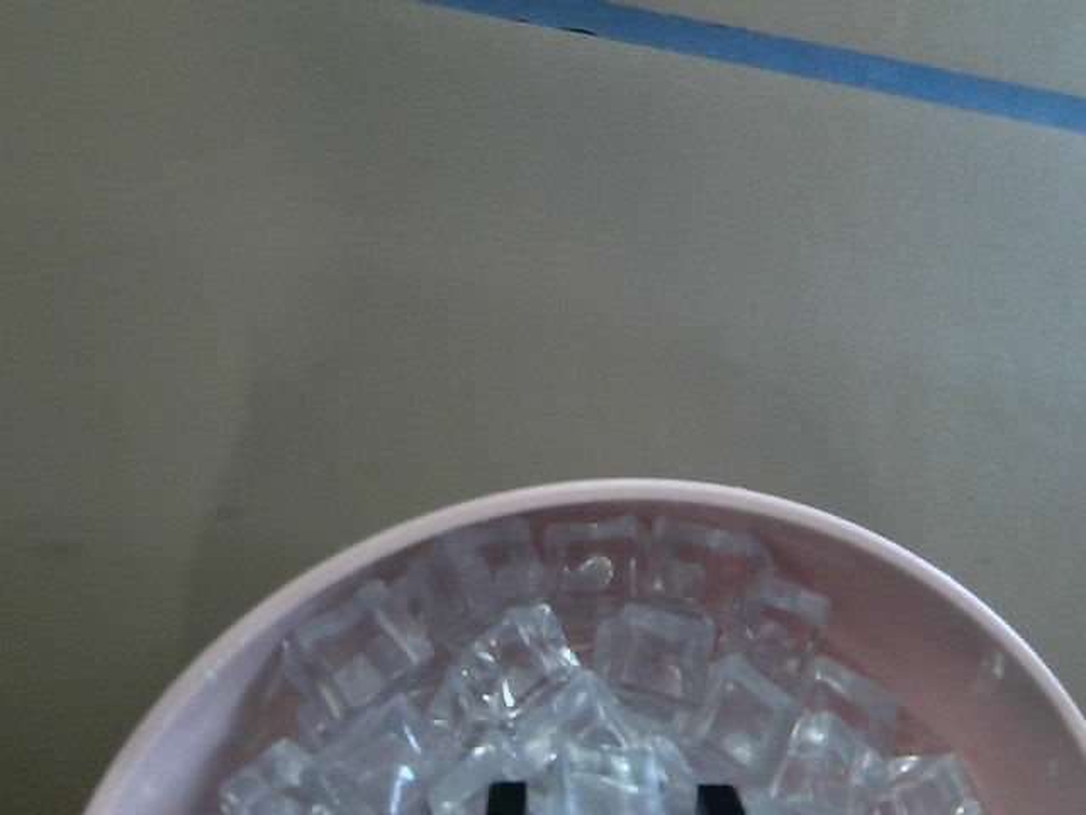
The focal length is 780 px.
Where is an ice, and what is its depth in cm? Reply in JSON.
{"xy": [733, 737], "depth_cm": 17.8}
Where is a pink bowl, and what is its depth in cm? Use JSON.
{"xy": [910, 627], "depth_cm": 16.5}
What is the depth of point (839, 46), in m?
0.230
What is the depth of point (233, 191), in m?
0.219
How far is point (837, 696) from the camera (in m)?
0.186
